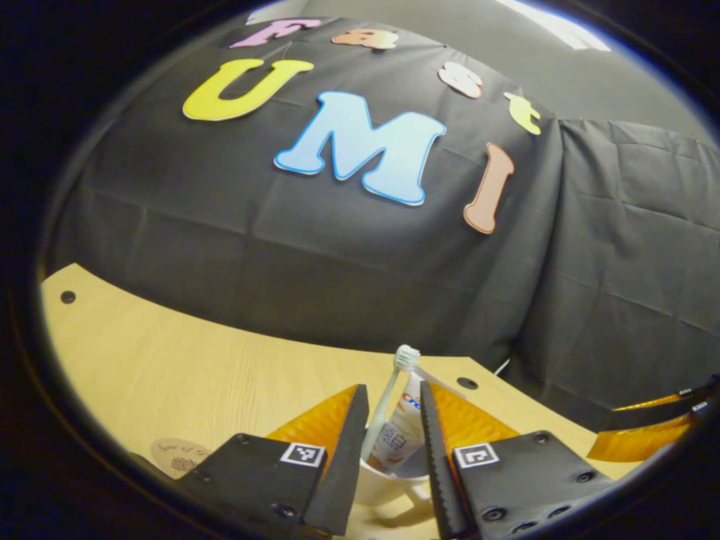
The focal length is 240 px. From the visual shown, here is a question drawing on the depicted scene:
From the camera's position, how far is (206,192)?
48.4 centimetres

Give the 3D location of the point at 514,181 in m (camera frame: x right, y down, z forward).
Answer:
(0.551, -0.385, 0.695)

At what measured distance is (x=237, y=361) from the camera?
0.336 metres

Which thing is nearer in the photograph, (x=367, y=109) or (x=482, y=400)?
(x=482, y=400)

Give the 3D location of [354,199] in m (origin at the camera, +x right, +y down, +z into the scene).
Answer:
(-0.019, -0.208, 0.599)

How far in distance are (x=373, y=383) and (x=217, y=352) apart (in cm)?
28.9

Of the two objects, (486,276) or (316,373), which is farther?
(486,276)

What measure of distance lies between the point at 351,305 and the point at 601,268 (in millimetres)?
882

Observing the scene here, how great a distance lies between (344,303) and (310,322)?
11.3cm

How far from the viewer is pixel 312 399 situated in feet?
1.012

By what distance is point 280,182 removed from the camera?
1.771 feet

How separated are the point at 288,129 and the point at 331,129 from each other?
11.7 cm

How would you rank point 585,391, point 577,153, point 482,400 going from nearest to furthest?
point 482,400 < point 585,391 < point 577,153

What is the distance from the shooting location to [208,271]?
524 millimetres

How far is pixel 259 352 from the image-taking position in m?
0.388

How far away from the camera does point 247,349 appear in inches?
15.14

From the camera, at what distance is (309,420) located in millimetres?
86

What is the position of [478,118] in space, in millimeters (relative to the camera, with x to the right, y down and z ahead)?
(398, -640, 627)

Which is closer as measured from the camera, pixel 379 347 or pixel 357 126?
pixel 357 126

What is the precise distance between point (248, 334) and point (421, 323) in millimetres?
493

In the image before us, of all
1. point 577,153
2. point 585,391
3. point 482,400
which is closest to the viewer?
point 482,400

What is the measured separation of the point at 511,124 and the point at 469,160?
1.253 ft

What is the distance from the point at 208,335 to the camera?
0.370 m
